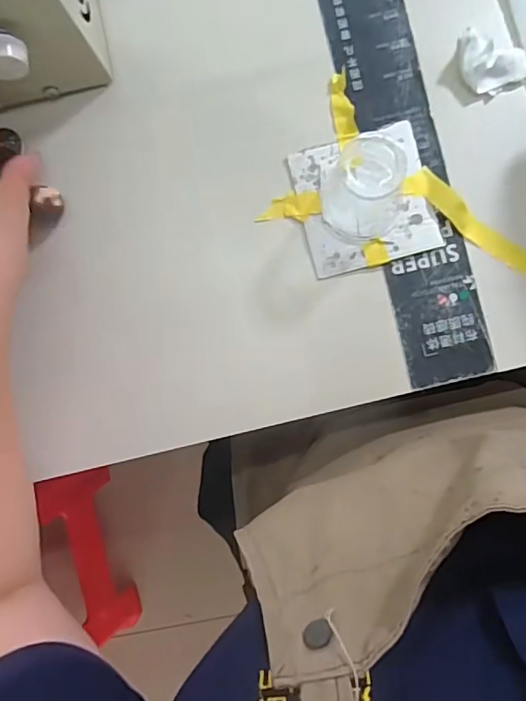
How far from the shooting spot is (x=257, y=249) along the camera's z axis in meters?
0.375

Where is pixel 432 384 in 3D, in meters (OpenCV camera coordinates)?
(0.120, 0.024, 0.365)

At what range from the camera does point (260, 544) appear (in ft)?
0.930

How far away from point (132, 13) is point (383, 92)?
0.195 meters

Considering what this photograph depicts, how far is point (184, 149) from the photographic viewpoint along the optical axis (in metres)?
0.405

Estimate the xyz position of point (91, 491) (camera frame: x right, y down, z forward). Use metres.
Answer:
(-0.344, 0.285, 1.083)

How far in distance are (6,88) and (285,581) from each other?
0.370 metres

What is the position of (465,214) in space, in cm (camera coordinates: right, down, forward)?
(14.1, -9.4, 35.9)

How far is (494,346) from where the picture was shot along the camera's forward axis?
360mm

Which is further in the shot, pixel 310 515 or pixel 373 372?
pixel 373 372

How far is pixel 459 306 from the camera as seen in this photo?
0.364m

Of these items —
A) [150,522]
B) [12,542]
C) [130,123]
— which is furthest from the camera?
[150,522]

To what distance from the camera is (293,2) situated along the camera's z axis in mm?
392

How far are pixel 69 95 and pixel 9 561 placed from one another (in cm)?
32.1

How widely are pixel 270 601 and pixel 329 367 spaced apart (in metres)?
0.168

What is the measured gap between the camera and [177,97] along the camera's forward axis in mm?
404

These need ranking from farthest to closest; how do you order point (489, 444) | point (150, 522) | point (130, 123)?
point (150, 522) → point (130, 123) → point (489, 444)

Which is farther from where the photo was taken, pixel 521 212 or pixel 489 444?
pixel 521 212

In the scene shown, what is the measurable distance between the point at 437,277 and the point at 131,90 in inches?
10.43

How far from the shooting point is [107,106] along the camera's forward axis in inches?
15.55

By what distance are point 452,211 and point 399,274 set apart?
5.6 cm

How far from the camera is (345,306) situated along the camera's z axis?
0.372 meters
